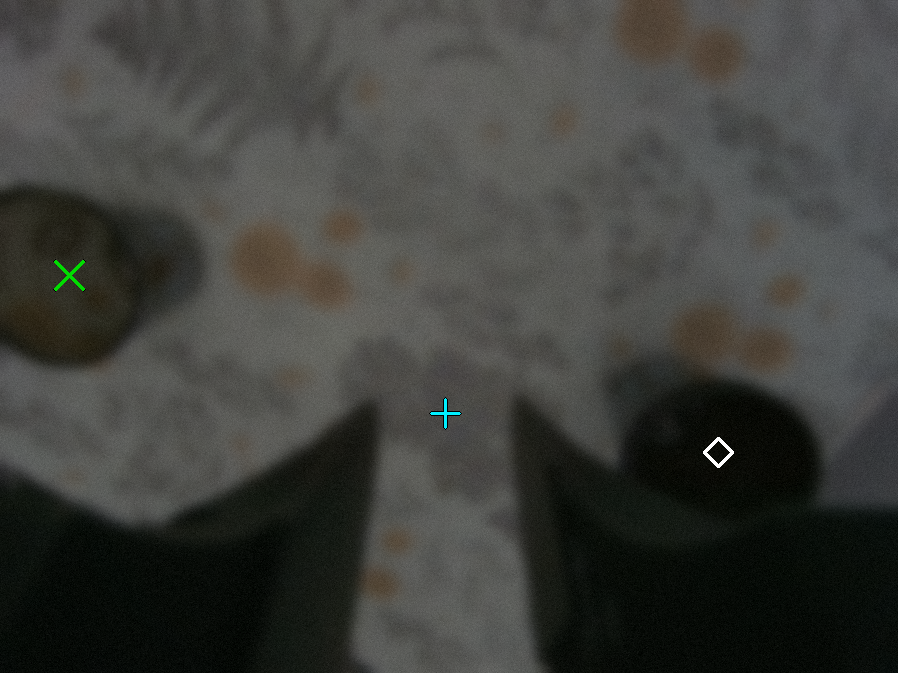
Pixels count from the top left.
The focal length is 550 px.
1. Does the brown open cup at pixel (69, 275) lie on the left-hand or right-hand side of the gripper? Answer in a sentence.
Pretty sure it's left.
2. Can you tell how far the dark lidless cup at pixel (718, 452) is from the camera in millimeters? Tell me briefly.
Estimated at 322 mm.
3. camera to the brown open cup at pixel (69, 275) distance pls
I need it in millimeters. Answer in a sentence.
Its depth is about 327 mm.
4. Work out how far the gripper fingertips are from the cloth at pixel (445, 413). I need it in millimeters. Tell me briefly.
220 mm away.
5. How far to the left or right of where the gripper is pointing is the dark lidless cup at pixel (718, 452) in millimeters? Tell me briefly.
159 mm right, roughly.
